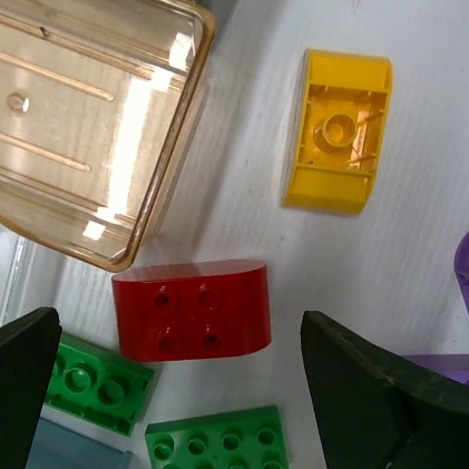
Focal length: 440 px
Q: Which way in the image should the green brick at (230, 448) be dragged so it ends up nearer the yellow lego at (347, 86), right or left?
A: Right.
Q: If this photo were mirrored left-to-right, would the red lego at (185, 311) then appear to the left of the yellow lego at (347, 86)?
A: No.
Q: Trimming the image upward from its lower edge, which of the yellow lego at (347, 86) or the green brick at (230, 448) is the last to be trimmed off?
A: The yellow lego.
